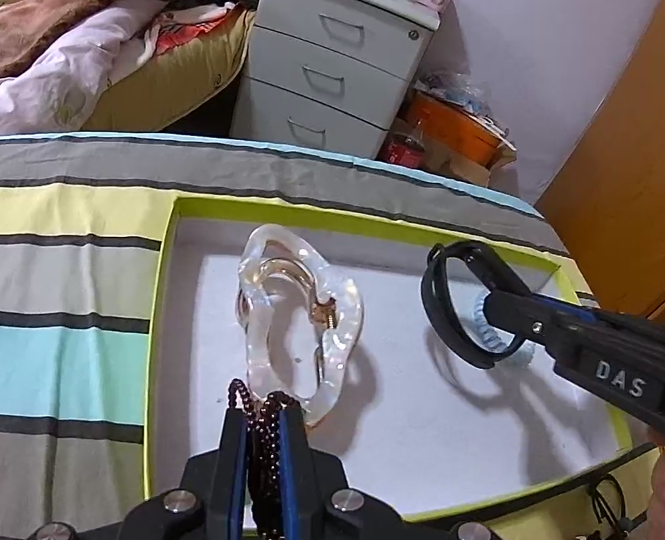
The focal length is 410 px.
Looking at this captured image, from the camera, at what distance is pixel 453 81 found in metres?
1.162

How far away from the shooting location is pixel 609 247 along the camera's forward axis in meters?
0.837

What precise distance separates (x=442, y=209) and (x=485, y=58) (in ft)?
3.685

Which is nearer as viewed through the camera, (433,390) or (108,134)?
(433,390)

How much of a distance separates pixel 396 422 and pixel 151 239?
15.6 cm

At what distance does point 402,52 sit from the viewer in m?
0.810

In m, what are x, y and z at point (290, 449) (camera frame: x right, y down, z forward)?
(-0.009, 0.042, 0.090)

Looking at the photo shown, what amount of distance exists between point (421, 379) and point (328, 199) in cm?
13.7

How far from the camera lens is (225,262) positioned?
8.24 inches

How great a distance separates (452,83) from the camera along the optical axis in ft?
3.814

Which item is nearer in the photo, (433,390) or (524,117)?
(433,390)

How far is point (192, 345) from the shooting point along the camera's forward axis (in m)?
0.172

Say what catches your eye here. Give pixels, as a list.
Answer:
- dark beaded bracelet (260, 456)
- black watch band (441, 296)
- light blue coil hair tie (501, 346)

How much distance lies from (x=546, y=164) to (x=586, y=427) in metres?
1.334

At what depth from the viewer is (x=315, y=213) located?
21.5cm

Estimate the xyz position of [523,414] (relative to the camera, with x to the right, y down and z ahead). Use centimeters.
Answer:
(11.8, 8.2, 21.9)

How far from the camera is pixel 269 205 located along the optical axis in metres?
0.206

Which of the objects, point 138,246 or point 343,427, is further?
point 138,246
